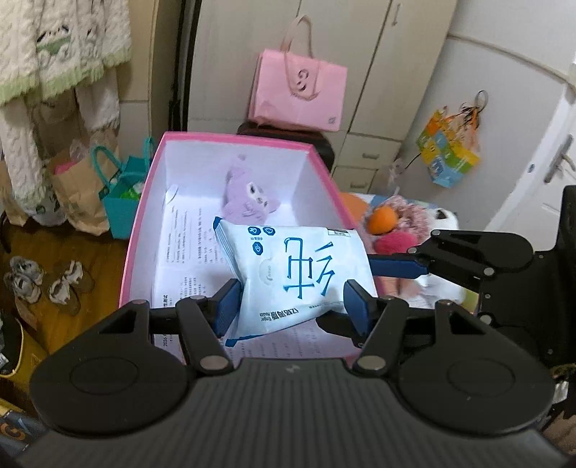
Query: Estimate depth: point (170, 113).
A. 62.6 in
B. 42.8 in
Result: B. 42.8 in
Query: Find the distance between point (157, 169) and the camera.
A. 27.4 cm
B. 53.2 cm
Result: A. 27.4 cm
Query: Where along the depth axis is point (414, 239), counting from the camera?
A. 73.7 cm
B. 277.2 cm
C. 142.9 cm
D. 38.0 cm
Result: D. 38.0 cm
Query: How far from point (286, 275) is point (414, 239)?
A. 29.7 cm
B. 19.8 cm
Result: A. 29.7 cm
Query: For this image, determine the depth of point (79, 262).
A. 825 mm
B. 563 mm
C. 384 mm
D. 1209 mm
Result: A. 825 mm
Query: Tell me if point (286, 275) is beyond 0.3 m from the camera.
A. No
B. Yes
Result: A. No
